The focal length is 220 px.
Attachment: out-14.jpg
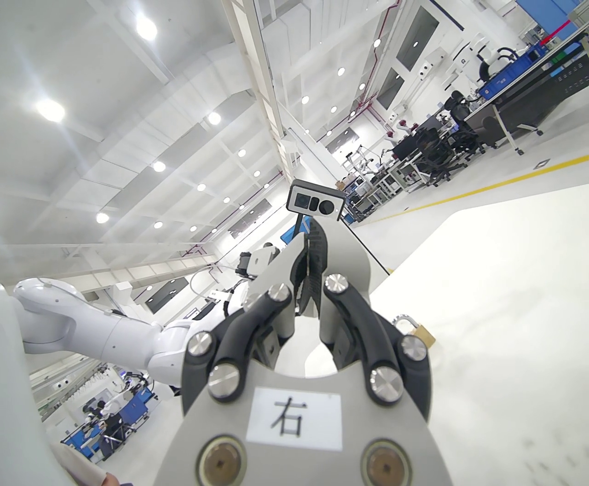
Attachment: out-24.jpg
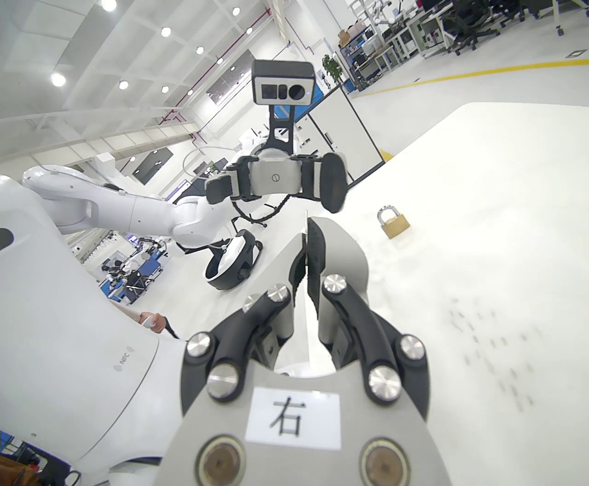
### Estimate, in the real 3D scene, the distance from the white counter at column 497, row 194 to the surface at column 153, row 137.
About 690 cm

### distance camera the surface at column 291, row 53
About 572 cm

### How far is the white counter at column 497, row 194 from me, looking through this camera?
About 32 cm

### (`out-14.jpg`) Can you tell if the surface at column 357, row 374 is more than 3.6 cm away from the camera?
Yes

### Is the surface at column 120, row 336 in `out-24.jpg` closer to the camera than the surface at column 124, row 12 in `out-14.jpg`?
Yes

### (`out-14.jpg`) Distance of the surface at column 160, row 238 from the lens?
About 551 cm

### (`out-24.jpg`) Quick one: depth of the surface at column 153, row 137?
About 548 cm

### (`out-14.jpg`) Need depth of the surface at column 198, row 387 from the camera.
About 6 cm

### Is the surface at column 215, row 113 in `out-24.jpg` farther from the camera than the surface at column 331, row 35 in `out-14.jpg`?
Yes

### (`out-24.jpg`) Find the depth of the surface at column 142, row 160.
About 565 cm

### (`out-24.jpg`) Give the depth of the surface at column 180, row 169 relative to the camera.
About 579 cm

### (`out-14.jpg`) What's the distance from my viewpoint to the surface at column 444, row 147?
About 416 cm

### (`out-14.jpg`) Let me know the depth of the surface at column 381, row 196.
About 617 cm

